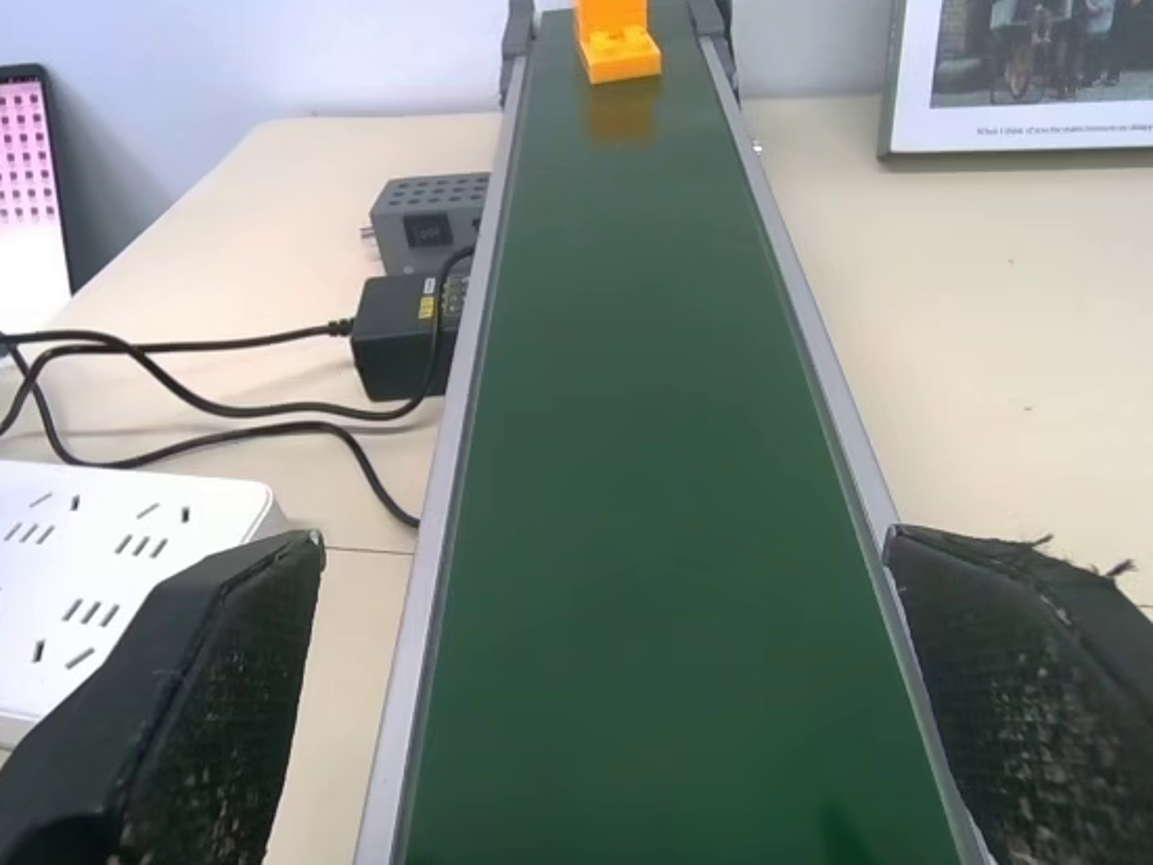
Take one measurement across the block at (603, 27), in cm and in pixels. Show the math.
Actual size: about 3.6 cm
Edges: (577, 31), (647, 21)
Size in the image = sqrt((647 - 577)^2 + (31 - 21)^2) = 71 px
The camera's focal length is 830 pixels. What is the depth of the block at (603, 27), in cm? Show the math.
Depth = focal length * actual size / size in the image = 830 * 3.6 / 71 = 42.1 cm
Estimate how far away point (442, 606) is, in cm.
16.4
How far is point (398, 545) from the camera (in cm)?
28.5
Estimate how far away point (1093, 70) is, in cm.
40.7
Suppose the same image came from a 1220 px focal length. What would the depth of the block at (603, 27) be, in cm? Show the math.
Depth = focal length * actual size / size in the image = 1220 * 3.6 / 71 = 61.9 cm
